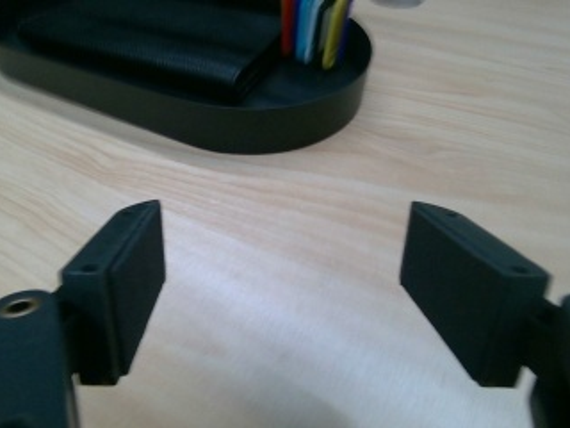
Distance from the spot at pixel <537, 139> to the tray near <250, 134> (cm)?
16.9 cm
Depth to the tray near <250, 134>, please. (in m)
0.202 m
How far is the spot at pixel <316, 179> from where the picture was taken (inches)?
8.1 in
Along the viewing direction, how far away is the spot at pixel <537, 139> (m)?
0.238 m
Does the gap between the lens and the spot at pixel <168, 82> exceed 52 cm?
no
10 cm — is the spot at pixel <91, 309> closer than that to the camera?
yes
